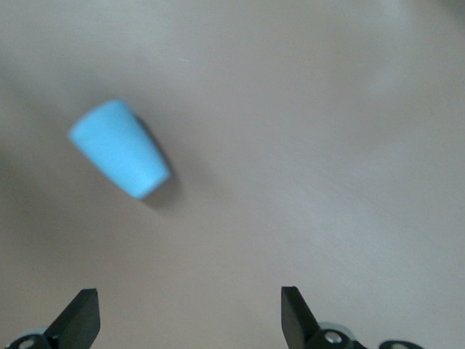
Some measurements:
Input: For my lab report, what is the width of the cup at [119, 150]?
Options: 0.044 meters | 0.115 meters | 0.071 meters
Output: 0.071 meters
